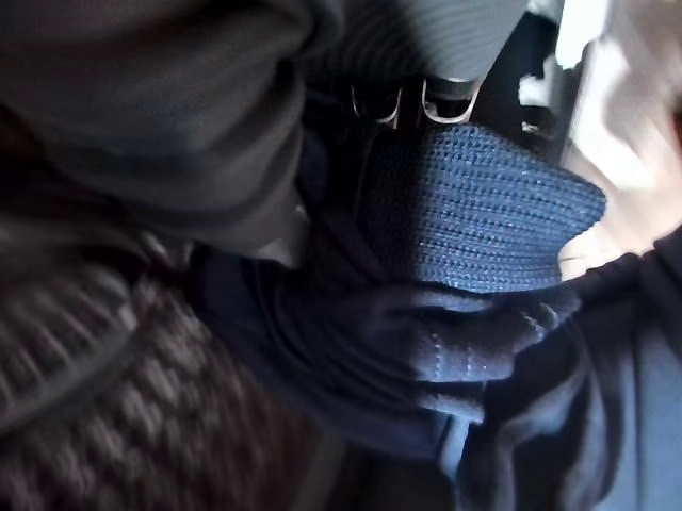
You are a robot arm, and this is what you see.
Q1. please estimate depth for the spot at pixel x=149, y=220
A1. Roughly 7.9 cm from the viewpoint.

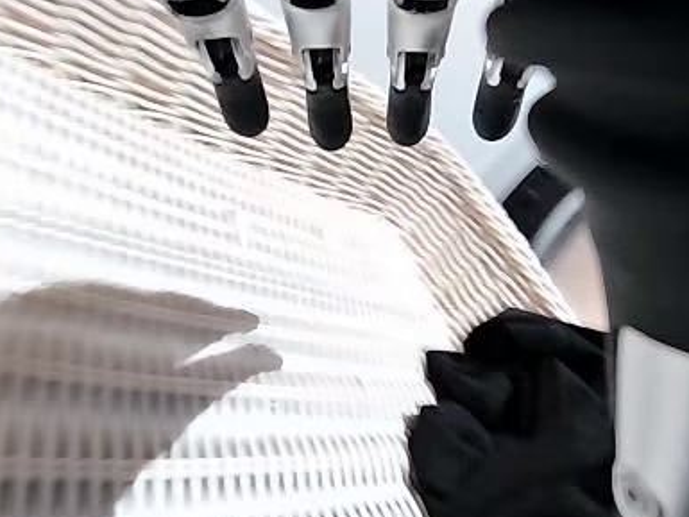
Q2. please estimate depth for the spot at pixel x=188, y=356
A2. Roughly 17.0 cm from the viewpoint.

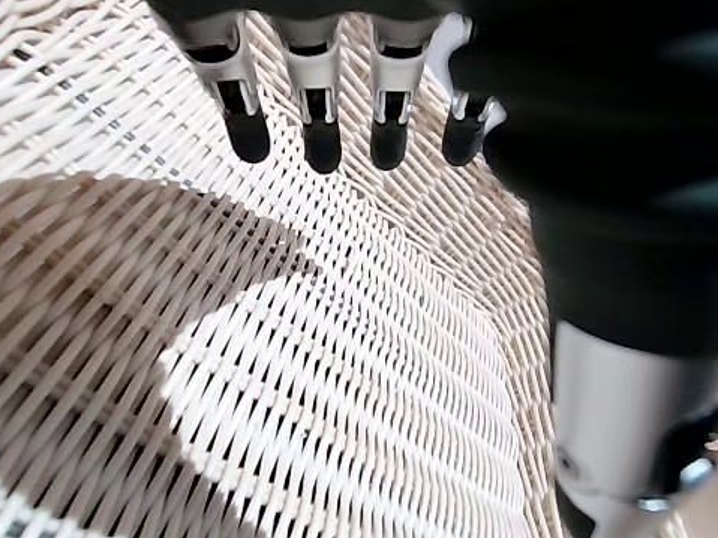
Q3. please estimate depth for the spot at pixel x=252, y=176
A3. Roughly 18.8 cm from the viewpoint.

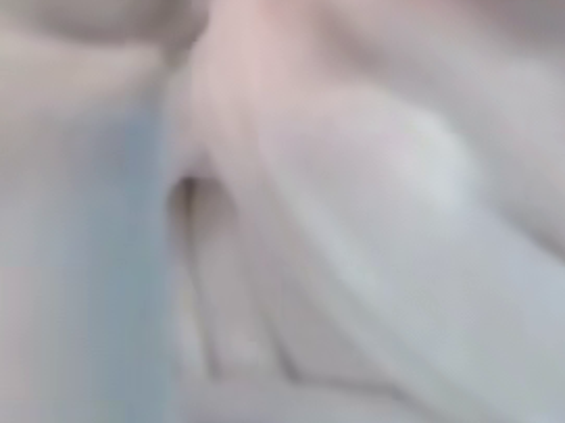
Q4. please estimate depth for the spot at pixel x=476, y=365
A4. Roughly 6.5 cm from the viewpoint.

